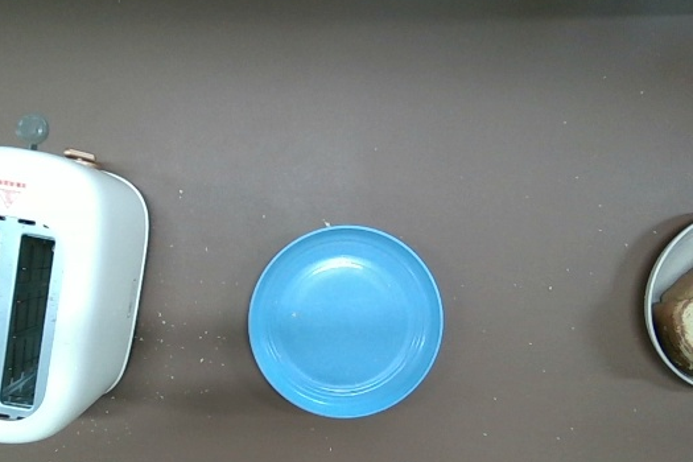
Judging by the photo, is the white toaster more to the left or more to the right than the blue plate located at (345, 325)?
left
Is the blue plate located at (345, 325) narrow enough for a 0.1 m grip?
nope
